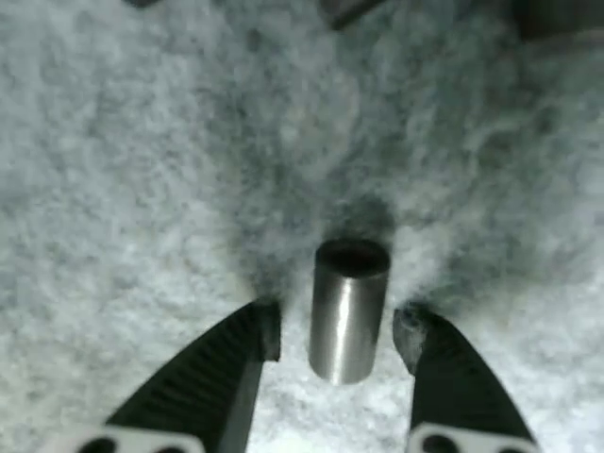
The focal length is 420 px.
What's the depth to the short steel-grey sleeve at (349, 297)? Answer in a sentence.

Seen from the camera, the short steel-grey sleeve at (349, 297) lies at a depth of 4.2 inches.

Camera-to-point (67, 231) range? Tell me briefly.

The distance from the camera to point (67, 231) is 4.7 inches.

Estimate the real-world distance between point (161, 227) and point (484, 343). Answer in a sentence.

Measured point to point, point (161, 227) and point (484, 343) are 3.8 inches apart.

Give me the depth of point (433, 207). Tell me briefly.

Point (433, 207) appears at a camera distance of 4.1 inches.

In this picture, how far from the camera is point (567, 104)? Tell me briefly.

Point (567, 104) appears at a camera distance of 3.5 inches.

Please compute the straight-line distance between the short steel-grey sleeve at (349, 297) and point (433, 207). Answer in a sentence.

A straight line from the short steel-grey sleeve at (349, 297) to point (433, 207) would be 1.2 inches long.

